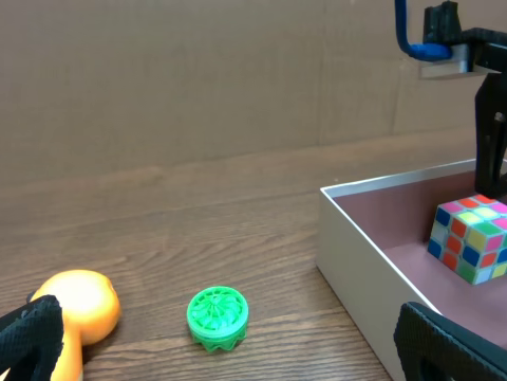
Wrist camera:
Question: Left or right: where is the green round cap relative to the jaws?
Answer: Left.

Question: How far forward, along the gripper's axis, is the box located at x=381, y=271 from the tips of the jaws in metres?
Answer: Approx. 0.115 metres.

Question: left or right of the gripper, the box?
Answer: Right.

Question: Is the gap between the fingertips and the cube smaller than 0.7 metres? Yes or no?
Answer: Yes.

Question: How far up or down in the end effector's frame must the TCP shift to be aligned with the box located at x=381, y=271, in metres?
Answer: 0.080 metres down.

